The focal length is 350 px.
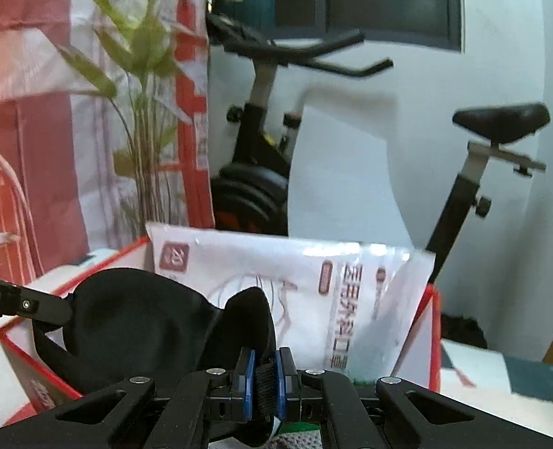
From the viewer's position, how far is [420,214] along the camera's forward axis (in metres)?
1.028

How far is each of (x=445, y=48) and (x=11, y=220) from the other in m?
1.171

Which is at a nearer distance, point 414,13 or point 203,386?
point 203,386

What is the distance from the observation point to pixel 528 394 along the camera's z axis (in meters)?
0.293

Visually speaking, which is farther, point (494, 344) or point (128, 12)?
point (494, 344)

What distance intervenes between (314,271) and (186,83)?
2.084 feet

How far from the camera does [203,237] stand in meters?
0.332

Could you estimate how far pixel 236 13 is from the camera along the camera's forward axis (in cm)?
120.9

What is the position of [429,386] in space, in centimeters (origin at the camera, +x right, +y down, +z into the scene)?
(9.4, 9.4, 17.9)

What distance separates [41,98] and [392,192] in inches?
37.58

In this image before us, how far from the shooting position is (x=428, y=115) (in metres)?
0.954

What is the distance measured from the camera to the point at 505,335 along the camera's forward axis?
0.822m

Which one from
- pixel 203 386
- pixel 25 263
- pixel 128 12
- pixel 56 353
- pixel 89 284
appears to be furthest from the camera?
pixel 128 12

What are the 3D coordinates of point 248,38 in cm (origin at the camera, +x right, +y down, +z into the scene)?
(-7.3, -53.1, 88.4)

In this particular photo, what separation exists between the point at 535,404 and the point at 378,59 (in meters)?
1.001

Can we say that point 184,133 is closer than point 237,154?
Yes

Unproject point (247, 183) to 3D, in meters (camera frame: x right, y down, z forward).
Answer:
(-0.079, -0.114, 0.961)

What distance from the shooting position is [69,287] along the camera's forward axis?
26.5cm

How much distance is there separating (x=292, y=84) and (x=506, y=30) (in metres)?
0.732

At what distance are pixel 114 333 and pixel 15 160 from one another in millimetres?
414

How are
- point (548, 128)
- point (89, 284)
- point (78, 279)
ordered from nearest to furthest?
point (89, 284)
point (78, 279)
point (548, 128)

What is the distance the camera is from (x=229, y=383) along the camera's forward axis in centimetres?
9.9

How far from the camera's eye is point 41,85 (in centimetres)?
44.1
